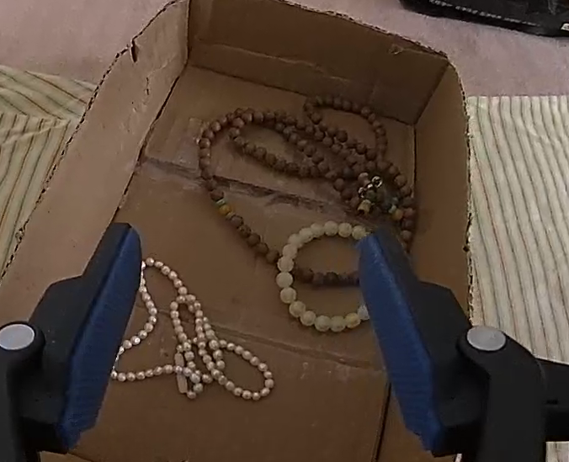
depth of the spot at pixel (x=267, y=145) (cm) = 29.1
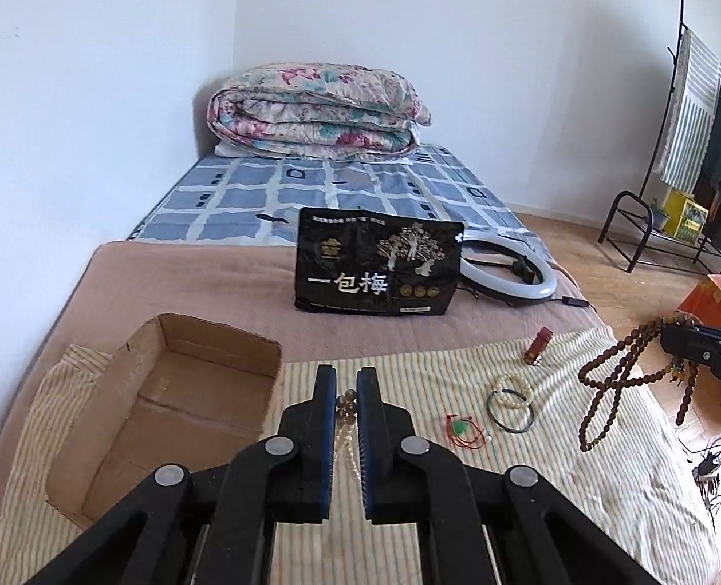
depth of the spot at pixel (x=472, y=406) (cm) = 40.7
